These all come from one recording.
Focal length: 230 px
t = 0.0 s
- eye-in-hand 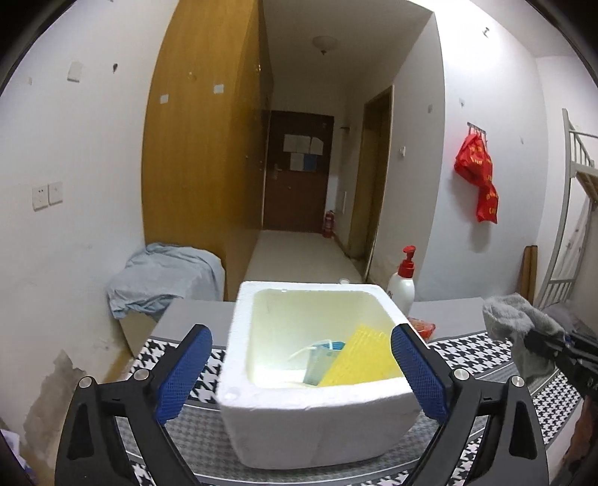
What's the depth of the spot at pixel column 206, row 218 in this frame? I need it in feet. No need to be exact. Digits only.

4

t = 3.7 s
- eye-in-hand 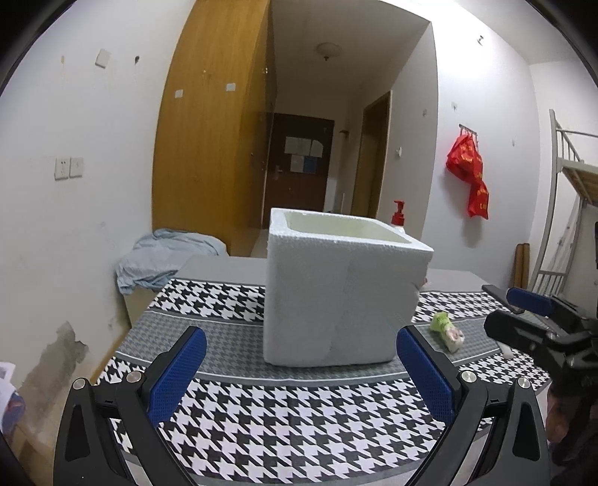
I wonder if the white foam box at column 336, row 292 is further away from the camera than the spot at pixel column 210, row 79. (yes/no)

No

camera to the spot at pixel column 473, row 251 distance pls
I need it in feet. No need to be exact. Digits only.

5

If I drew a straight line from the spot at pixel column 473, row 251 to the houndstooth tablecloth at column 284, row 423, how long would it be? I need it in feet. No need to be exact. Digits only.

6

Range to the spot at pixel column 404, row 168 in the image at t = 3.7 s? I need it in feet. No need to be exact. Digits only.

5

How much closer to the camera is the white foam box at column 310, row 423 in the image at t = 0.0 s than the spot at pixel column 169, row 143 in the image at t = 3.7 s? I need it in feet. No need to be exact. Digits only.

3

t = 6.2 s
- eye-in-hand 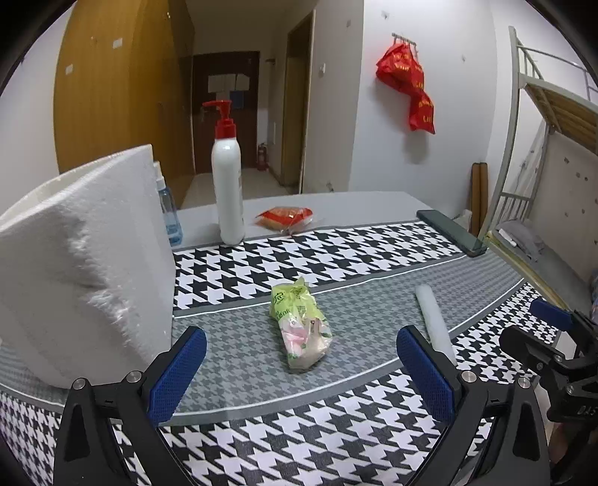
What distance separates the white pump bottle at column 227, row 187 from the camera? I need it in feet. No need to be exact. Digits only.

1

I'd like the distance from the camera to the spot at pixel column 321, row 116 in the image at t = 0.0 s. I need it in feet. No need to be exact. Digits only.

11

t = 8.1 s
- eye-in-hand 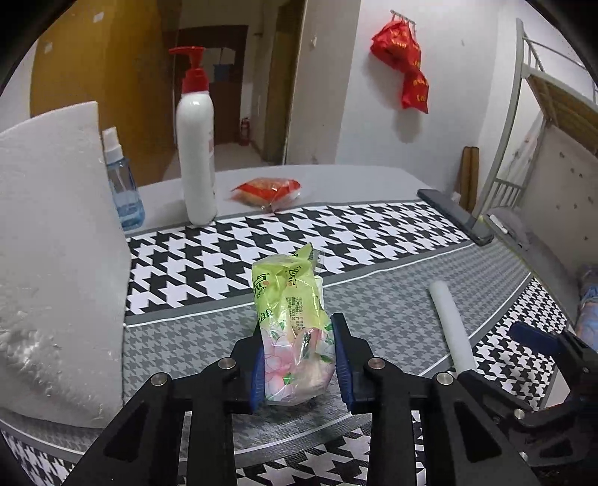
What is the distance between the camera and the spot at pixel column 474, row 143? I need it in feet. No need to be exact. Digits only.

5

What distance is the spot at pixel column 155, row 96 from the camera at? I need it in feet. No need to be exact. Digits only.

5

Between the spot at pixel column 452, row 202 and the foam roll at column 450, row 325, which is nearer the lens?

foam roll at column 450, row 325

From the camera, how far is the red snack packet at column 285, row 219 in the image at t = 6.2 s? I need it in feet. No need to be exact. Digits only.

1

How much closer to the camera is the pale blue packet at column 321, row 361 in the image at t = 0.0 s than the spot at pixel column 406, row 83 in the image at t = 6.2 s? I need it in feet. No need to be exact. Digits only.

2

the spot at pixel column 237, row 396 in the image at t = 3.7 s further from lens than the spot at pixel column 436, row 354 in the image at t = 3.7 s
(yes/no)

Yes

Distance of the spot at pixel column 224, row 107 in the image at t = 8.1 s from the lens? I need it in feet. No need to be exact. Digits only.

9

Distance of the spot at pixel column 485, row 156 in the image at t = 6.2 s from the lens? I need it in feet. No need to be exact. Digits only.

5

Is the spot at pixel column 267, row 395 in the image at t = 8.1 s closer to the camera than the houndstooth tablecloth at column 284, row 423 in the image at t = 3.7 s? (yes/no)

Yes

